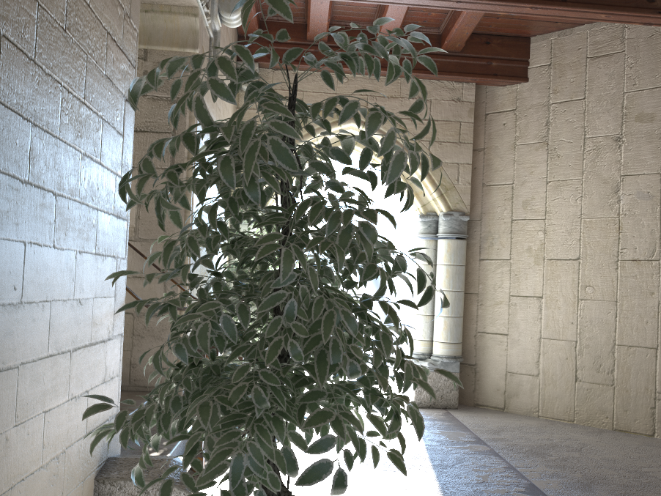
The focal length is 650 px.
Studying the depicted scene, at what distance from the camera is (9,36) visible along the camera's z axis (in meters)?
1.37

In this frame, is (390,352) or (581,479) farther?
(581,479)

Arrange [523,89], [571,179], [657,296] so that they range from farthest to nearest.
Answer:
1. [523,89]
2. [571,179]
3. [657,296]

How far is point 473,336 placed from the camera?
5940mm

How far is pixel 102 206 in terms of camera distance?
2044 millimetres

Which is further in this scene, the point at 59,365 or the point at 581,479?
the point at 581,479

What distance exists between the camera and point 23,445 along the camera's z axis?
1496mm

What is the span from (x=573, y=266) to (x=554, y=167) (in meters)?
0.87

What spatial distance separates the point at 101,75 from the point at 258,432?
131cm

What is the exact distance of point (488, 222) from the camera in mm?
5938

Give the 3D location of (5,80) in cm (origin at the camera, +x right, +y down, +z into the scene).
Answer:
(-66, -34, 136)

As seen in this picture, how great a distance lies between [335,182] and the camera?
1472 mm

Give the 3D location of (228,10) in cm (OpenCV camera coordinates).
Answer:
(-64, -149, 417)

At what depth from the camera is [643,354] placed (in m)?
4.94

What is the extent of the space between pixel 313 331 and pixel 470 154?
194 inches

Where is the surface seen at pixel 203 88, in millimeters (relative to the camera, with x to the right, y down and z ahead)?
(-277, -348, 1446)

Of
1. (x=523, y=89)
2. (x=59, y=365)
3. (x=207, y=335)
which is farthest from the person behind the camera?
(x=523, y=89)

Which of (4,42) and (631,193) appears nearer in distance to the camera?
(4,42)

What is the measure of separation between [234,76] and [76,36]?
2.68ft

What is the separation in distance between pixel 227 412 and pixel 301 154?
71 cm

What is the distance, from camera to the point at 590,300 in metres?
5.26

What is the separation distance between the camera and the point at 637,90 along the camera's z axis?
516 centimetres

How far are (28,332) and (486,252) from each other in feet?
16.1
